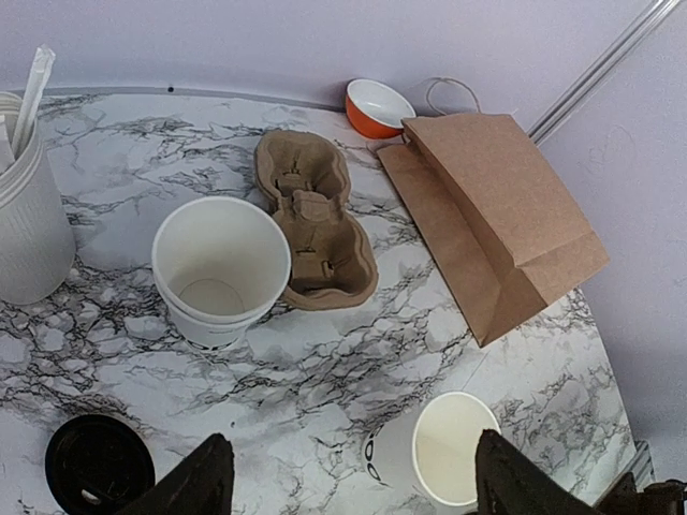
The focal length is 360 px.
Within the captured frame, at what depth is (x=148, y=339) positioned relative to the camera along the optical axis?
0.281 metres

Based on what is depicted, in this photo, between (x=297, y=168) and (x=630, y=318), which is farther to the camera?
(x=630, y=318)

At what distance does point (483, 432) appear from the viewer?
9.3cm

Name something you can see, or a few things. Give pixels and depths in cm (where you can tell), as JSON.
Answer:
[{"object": "ribbed white canister", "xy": [27, 230]}, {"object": "brown pulp tray", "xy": [317, 220], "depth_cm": 35.4}, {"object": "black lid", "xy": [98, 467], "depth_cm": 20.7}]

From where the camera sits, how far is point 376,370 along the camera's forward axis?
360mm

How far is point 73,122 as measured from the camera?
340 millimetres

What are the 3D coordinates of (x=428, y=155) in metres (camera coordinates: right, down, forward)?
(0.101, -0.141, 0.445)

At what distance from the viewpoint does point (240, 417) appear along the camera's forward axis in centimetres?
28.4

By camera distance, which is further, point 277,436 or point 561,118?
point 561,118

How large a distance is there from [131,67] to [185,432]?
1.549 ft

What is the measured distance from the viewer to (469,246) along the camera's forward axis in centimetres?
44.7

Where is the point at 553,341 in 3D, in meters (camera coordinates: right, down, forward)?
(0.321, 0.122, 0.503)

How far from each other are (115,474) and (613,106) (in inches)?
37.91

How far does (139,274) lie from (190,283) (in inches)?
2.37

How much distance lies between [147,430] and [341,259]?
9.67 inches

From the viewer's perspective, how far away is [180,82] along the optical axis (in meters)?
0.448

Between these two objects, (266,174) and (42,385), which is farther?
(266,174)

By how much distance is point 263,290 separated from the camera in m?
0.254
